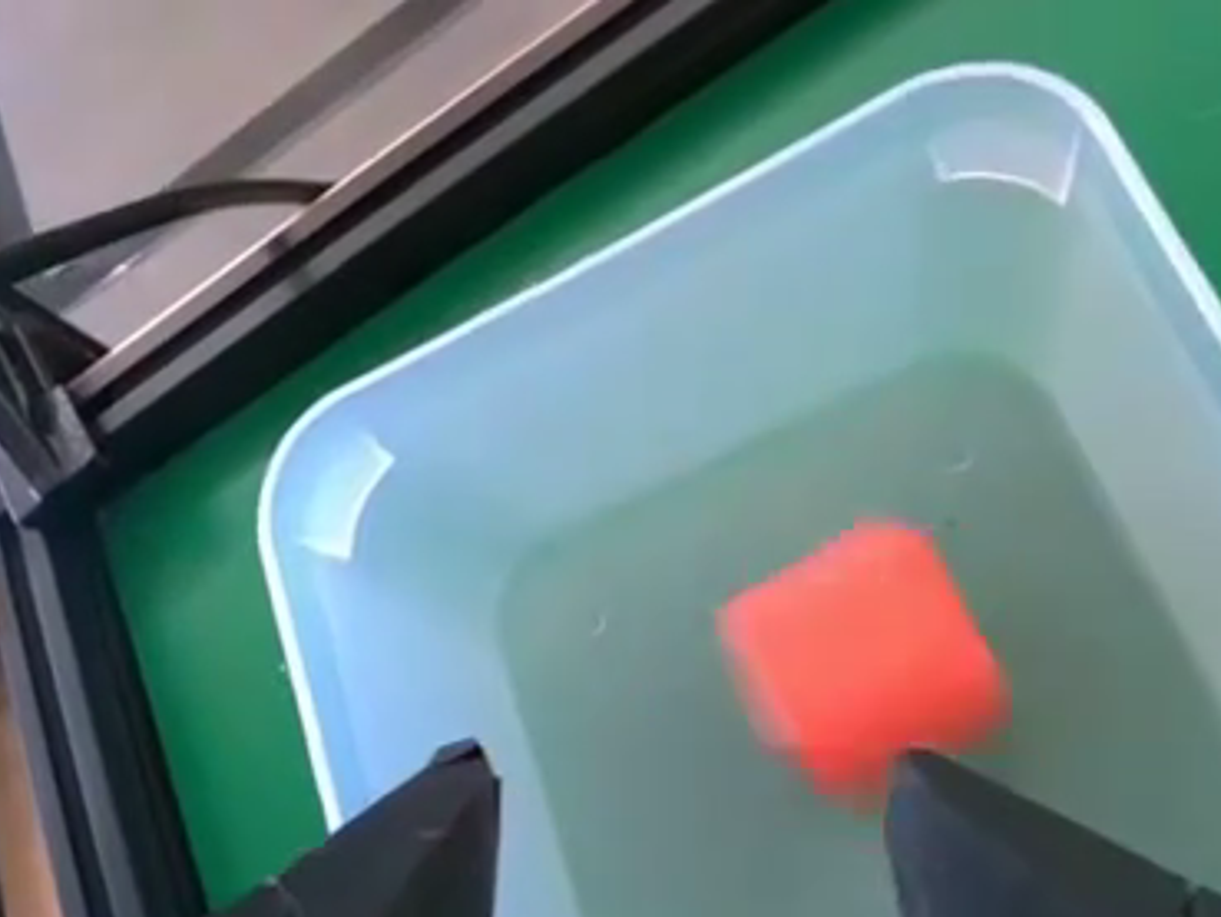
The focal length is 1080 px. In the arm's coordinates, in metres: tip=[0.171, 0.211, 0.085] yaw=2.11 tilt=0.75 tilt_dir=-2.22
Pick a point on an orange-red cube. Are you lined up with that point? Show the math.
Orange-red cube: pixel (861, 650)
Going straight down, the gripper lands at: (820, 869)
Error right in the image ≈ 0.013 m
Error up in the image ≈ 0.028 m
Image right, in the arm's axes = (cos(yaw), sin(yaw)) = (cos(2.11), sin(2.11)) = (-0.513, 0.858)
Image up, in the arm's axes = (-sin(yaw), cos(yaw)) = (-0.858, -0.513)
Move = error right × image right + error up × image up = 0.013 × (-0.513, 0.858) + 0.028 × (-0.858, -0.513) = (-0.031, -0.003) m
Goal = tip + move = (0.171, 0.211) + (-0.031, -0.003) = (0.140, 0.208) m
Distance to move = √((-0.031)² + (-0.003)²) = 0.031 m
Lined up (within 0.02 m)? 0.031 ≥ 0.02, so no
